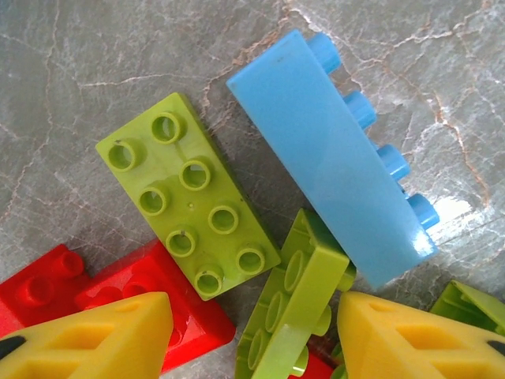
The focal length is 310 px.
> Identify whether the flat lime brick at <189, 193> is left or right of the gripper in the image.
left
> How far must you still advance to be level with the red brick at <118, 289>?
0.7 centimeters
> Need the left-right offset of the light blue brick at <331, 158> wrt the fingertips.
right by 1.8 centimeters
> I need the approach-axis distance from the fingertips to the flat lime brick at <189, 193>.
1.7 centimeters
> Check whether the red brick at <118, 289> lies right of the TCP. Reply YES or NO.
NO
